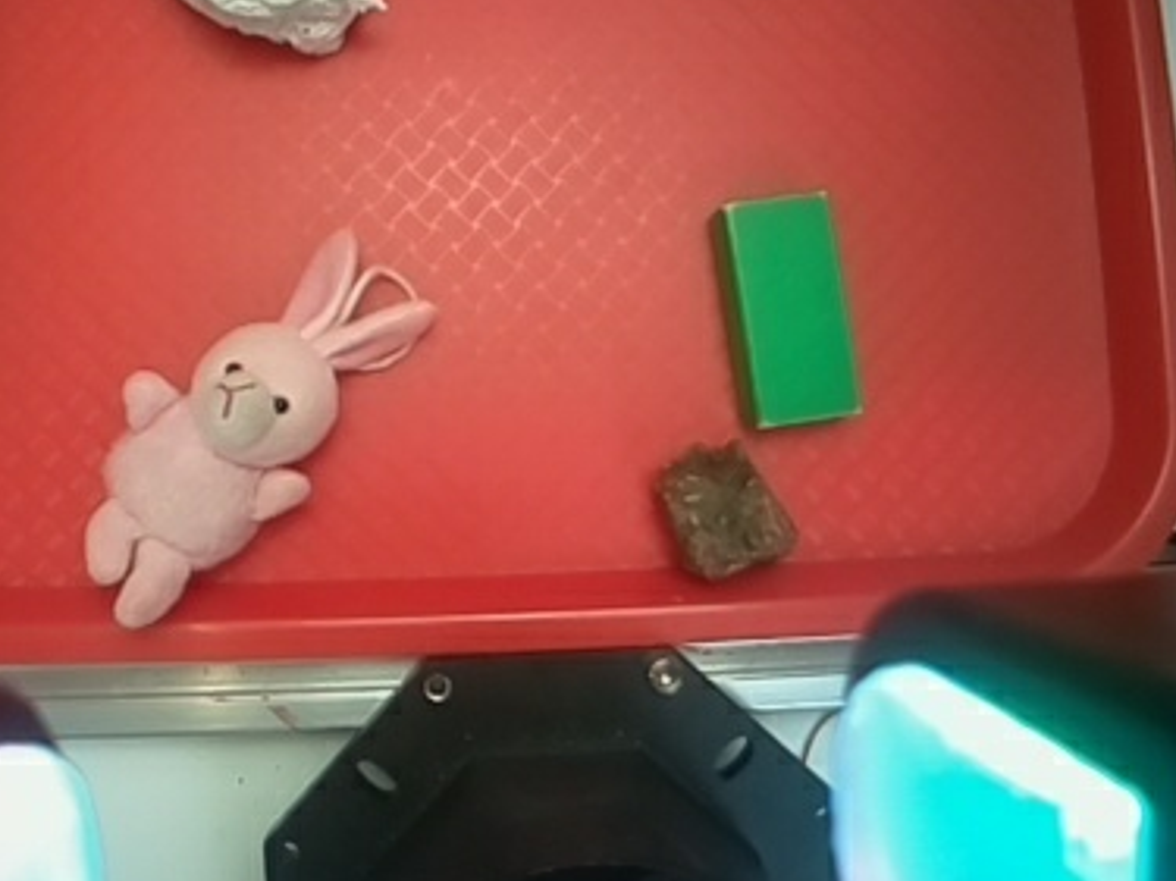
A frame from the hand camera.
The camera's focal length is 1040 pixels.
| d(the rock near (x=722, y=509), the green block near (x=785, y=311)) | 57mm |
| d(the red tray near (x=468, y=609), the pink bunny near (x=239, y=427)) | 77mm |
| the rock width estimate | 28mm |
